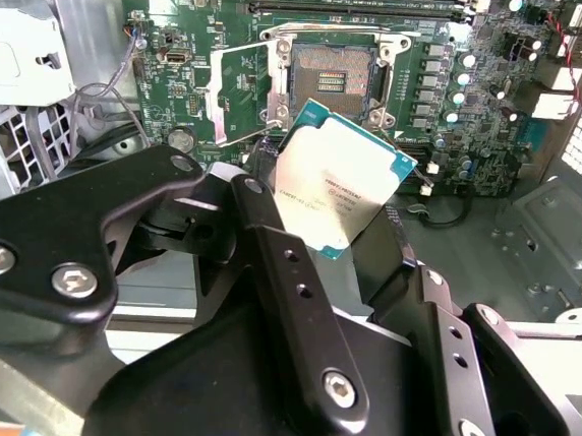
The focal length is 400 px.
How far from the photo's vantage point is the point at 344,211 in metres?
0.15

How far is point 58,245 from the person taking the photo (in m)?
0.07

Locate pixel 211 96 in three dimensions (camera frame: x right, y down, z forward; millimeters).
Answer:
(-48, -73, 241)

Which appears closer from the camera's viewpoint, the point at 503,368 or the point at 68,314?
the point at 68,314

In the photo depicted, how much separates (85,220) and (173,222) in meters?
0.03

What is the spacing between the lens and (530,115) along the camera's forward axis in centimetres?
27.8

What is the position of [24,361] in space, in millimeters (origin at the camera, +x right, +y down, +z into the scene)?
(-40, 21, 59)

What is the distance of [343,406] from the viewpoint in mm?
61

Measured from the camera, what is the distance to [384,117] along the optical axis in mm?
303

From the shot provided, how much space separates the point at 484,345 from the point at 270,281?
0.220 ft

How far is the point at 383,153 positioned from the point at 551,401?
0.285ft

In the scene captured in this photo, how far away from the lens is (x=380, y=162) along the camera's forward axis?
143 mm

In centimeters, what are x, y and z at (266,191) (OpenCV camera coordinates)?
(-0.7, -0.7, 11.5)

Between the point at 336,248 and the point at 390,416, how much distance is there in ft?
0.31

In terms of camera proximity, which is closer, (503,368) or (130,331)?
(503,368)

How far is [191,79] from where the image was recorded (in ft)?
0.96

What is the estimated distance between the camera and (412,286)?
0.394 feet

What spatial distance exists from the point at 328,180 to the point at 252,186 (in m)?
0.04

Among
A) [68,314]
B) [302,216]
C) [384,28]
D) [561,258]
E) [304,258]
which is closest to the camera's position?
[68,314]

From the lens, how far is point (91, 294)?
0.206 feet

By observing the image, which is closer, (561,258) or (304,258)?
(304,258)

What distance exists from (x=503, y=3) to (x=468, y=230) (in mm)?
156

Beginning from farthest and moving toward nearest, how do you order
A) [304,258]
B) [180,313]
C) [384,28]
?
[384,28], [180,313], [304,258]
